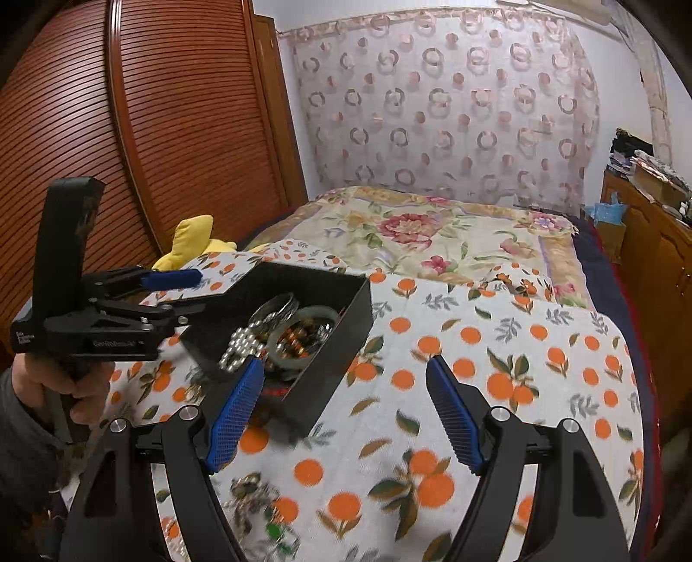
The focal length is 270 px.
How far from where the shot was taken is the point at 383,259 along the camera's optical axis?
863mm

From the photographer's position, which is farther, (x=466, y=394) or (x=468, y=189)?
(x=468, y=189)

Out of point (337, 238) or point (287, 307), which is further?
point (337, 238)

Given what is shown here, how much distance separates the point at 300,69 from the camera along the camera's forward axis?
1.594m

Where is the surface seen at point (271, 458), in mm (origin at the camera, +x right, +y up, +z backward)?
(-55, -125, -166)

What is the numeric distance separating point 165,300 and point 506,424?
0.456 m

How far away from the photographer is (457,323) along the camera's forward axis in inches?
9.62

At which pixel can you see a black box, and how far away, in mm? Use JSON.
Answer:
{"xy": [346, 336], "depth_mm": 205}

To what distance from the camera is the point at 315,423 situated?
0.609 feet

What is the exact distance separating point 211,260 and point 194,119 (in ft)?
2.425

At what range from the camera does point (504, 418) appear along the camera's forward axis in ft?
0.223

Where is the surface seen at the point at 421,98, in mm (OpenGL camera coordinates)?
(538, 1356, -1454)

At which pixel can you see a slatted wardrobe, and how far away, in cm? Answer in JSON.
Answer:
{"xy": [173, 129], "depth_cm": 67.2}

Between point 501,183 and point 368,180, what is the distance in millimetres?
1058

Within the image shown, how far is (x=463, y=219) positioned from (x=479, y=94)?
111.1 cm

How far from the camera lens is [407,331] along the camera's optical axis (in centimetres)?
24.8

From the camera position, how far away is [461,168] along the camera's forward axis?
165.3 cm

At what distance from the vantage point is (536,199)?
148.0 centimetres

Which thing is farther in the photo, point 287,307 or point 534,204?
point 534,204
